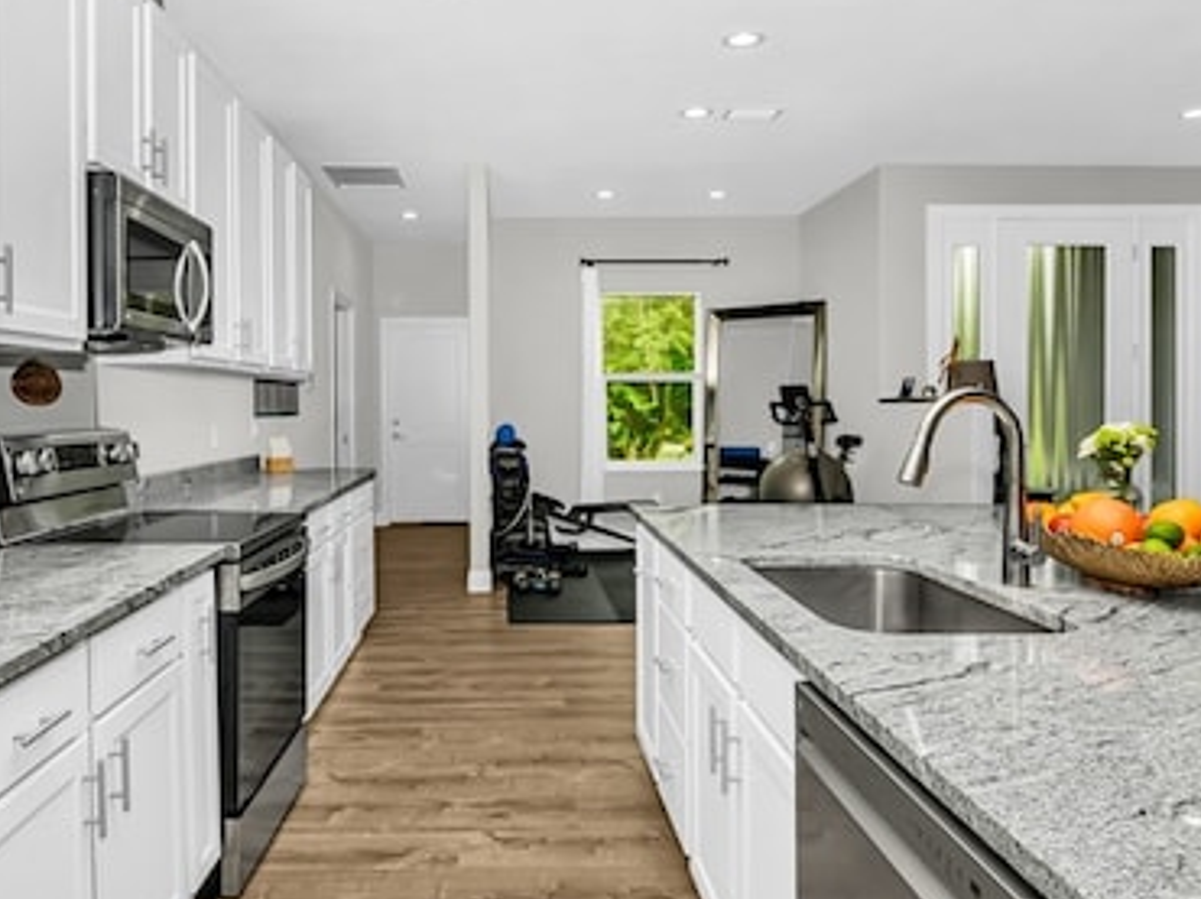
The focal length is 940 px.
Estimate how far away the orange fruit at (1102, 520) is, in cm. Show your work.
Opposite edges: (1071, 521), (1144, 521)
Physical size ≈ 12.8 cm
Apparent size = 1144 - 1071 = 73 px
Depth = focal length * physical size / apparent size = 940 * 12.8 / 73 = 164.8 cm
